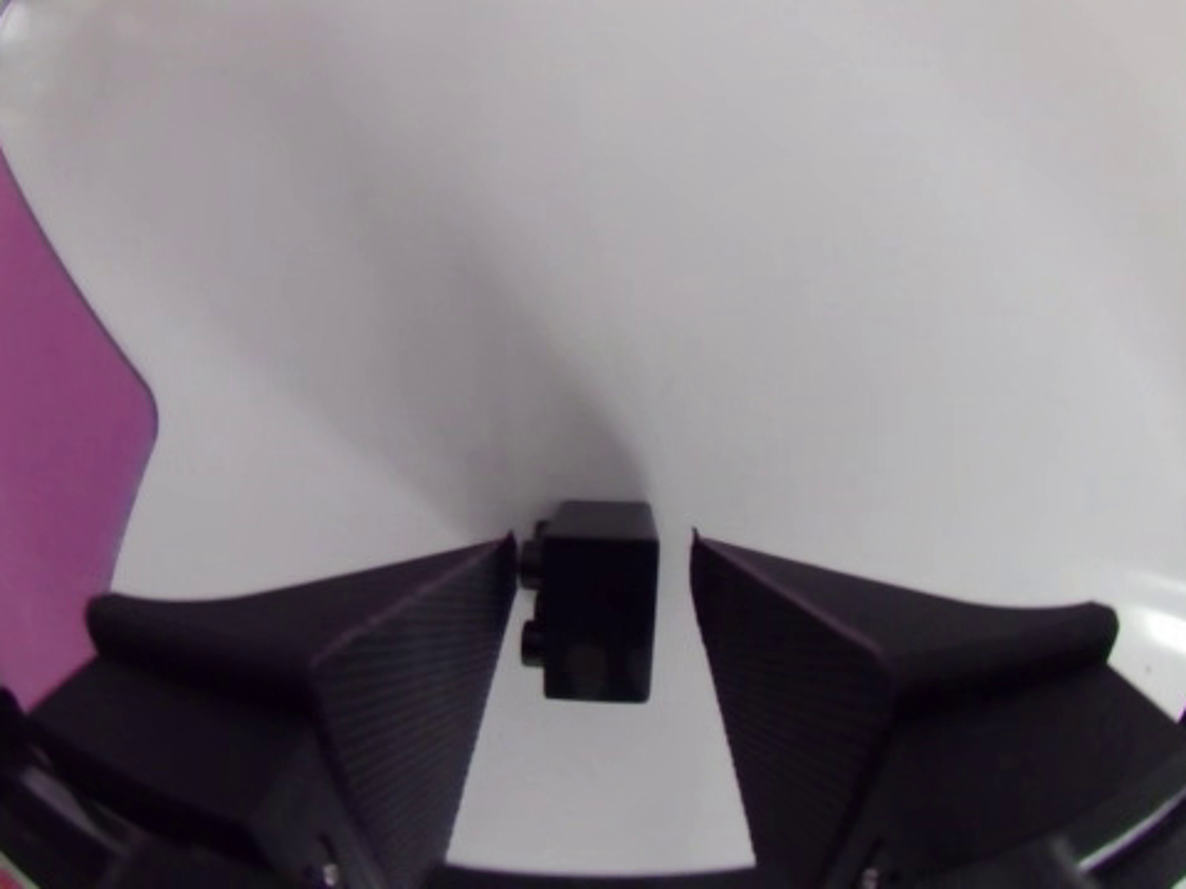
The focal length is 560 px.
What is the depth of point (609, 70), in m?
0.12
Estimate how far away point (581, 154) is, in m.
0.12
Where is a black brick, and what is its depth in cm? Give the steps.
Position in the image: (596, 606)
Edges: (534, 602), (656, 602)
Size in pixels = 656 − 534 = 122 px
Physical size ≈ 2.1 cm
Distance = focal length × physical size ÷ size in pixels = 560 × 2.1 ÷ 122 = 9.6 cm
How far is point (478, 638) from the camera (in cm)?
8.4
